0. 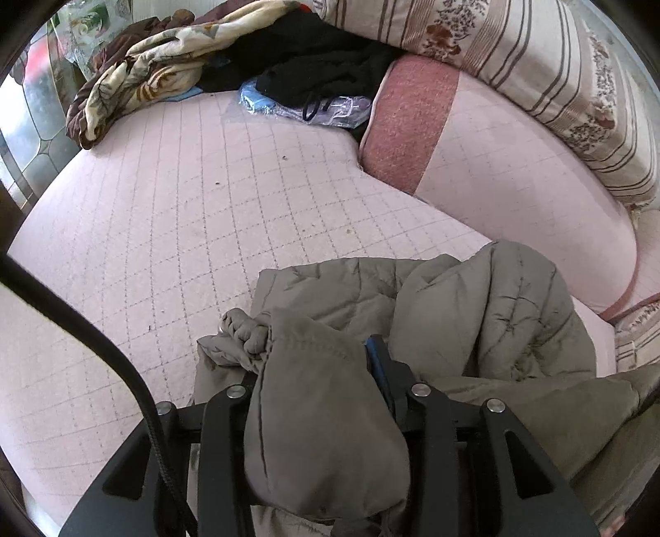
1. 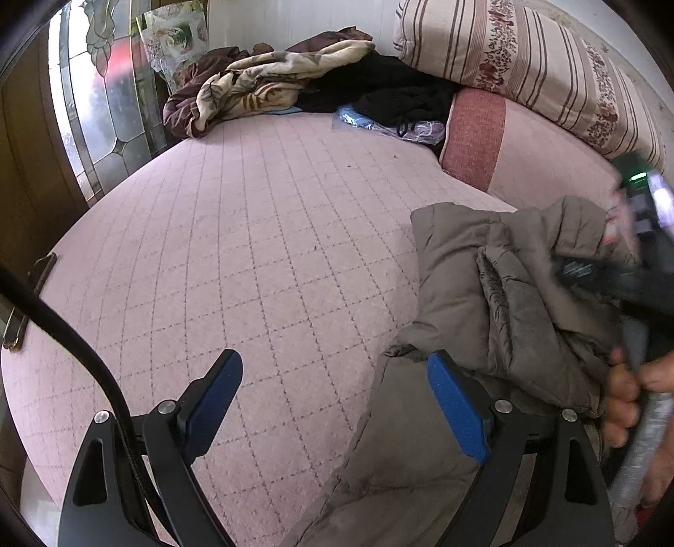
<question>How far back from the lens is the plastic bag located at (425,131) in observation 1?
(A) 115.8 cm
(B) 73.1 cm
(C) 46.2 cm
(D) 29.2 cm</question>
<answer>(C)</answer>
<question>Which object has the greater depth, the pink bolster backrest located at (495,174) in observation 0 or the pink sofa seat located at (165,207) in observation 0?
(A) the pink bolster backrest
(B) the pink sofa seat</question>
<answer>(A)</answer>
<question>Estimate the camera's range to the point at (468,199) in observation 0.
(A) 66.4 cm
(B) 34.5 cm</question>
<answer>(B)</answer>
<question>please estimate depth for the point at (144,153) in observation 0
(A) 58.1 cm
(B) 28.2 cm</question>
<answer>(B)</answer>
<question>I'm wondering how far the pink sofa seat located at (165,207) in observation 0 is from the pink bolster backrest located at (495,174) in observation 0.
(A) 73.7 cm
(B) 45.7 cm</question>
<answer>(B)</answer>
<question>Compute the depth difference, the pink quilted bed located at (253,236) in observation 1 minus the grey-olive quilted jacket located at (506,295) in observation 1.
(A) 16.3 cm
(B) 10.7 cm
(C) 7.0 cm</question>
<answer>(B)</answer>
